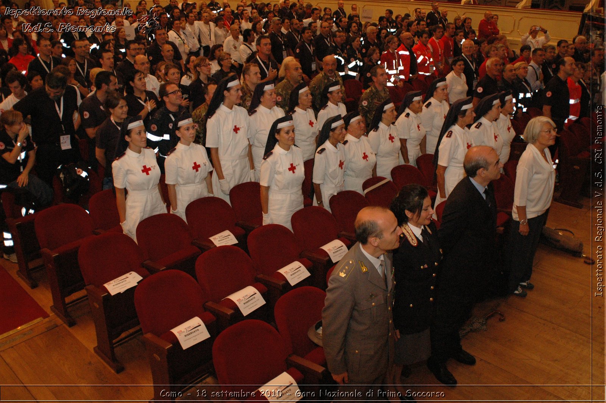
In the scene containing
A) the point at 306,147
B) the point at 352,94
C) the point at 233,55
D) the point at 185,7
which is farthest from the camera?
the point at 185,7

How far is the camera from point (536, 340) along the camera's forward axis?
396cm

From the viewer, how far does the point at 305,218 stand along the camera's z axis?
4207 mm

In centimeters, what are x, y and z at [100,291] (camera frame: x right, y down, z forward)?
(-150, 67, 336)

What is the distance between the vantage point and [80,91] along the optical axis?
21.8ft

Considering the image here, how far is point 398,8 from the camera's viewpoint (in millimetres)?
16547

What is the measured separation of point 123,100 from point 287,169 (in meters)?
1.88

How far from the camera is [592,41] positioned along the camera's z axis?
973 centimetres

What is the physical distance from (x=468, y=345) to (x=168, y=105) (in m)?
3.86

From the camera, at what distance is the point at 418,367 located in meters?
3.59

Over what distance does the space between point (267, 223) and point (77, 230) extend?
5.88 ft

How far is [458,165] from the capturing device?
4867mm

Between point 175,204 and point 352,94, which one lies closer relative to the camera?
point 175,204

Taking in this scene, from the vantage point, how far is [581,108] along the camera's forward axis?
7699mm

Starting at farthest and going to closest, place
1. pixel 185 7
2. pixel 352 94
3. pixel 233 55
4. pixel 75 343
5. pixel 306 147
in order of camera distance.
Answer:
pixel 185 7, pixel 233 55, pixel 352 94, pixel 306 147, pixel 75 343

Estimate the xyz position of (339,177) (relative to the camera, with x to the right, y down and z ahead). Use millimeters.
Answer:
(388, -256, 4770)

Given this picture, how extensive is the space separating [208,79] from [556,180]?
5.64 metres

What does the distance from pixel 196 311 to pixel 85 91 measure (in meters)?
4.81

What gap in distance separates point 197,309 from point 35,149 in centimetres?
301

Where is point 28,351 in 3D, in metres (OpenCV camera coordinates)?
(-2.20, 1.20, 3.65)

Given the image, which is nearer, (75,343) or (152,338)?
(152,338)

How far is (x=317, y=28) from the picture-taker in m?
13.2
